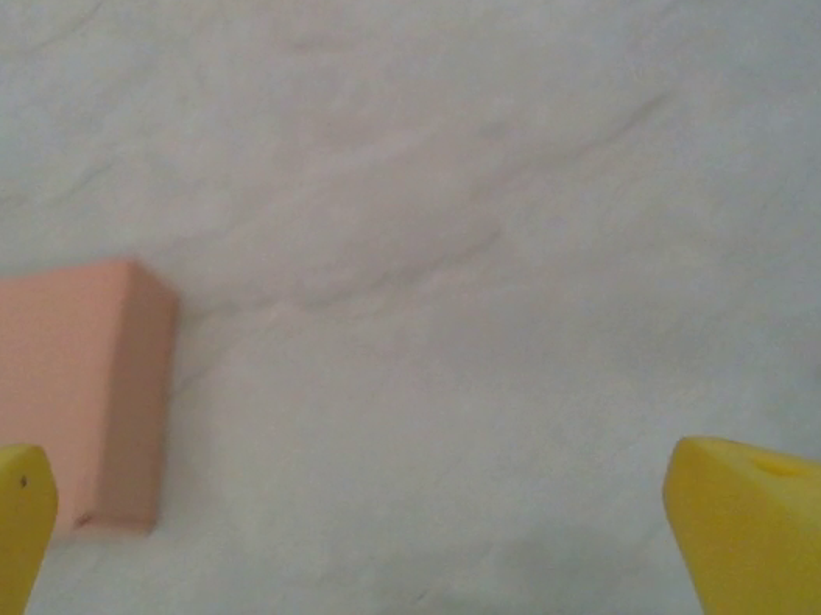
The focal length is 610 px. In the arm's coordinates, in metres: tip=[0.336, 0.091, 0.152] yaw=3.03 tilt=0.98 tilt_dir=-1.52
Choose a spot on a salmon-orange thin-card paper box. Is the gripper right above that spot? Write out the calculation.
Salmon-orange thin-card paper box: pixel (49, 358)
Going straight down, the gripper lands at: (456, 533)
Gap right in the picture ≈ -0.150 m
Gap up in the picture ≈ 0.064 m
Picture right, in the arm's axes = (cos(yaw), sin(yaw)) = (cos(3.03), sin(3.03)) = (-0.994, 0.111)
Picture up, in the arm's axes = (-sin(yaw), cos(yaw)) = (-0.111, -0.994)
Move = gap right × picture right + gap up × picture up = -0.150 × (-0.994, 0.111) + 0.064 × (-0.111, -0.994) = (0.142, -0.080) m
Target = tip + move = (0.336, 0.091) + (0.142, -0.080) = (0.478, 0.011) m
Length of the move = √(0.142² + (-0.080)²) = 0.163 m
Lined up (within 0.02 m)? 0.163 ≥ 0.02, so no
